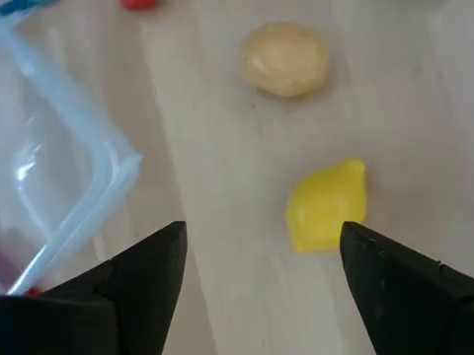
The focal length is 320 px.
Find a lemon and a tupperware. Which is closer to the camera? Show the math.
Lemon: at (327, 205), depth ≈ 17.2 cm
Tupperware: at (7, 157), depth ≈ 30.4 cm
Depths: 17.2 < 30.4
Closer: lemon
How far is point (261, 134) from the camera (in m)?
0.22
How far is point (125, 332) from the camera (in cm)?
6.2
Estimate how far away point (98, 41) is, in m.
0.26
